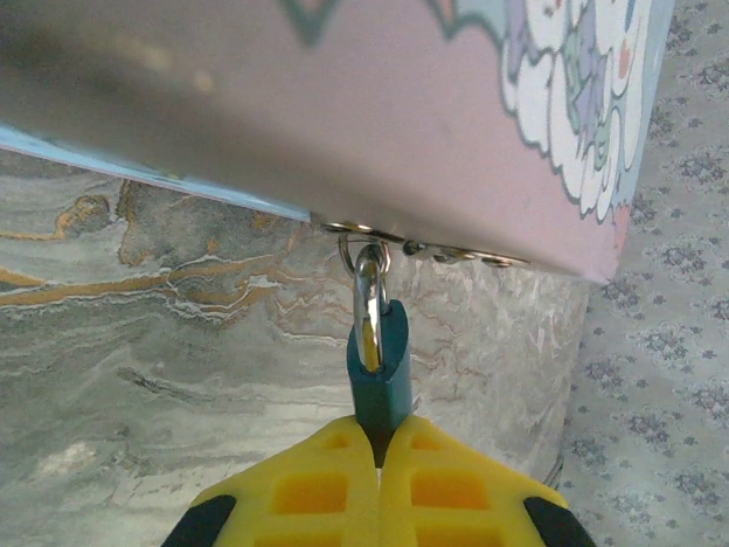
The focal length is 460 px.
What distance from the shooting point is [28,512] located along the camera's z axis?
0.083 metres

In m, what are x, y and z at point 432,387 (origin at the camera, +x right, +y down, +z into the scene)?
(0.034, 0.056, 0.224)

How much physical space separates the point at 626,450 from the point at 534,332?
382 millimetres

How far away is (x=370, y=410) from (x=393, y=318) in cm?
1.8

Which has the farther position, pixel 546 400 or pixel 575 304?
pixel 575 304

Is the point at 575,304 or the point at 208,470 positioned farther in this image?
the point at 575,304

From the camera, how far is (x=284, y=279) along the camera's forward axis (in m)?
0.127

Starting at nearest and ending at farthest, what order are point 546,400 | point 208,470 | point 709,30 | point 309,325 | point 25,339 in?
point 25,339
point 208,470
point 309,325
point 546,400
point 709,30

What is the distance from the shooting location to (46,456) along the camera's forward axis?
0.275 ft

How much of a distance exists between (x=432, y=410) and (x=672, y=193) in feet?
1.791

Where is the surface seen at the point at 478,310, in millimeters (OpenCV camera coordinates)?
(64, 21, 258)

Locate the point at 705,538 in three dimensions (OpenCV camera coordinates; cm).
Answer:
(43.5, 33.8, 57.0)

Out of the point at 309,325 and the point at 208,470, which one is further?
the point at 309,325

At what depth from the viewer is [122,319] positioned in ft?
0.299

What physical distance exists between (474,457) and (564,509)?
0.017 m

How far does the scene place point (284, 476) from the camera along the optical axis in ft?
0.227

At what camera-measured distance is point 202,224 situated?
4.04 inches

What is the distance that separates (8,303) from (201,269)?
0.037 metres

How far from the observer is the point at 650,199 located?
0.605m

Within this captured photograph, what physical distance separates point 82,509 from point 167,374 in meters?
0.030

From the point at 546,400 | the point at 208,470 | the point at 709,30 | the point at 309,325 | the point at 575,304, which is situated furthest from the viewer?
the point at 709,30

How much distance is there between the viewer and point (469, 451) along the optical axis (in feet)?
0.248

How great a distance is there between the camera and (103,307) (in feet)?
0.288
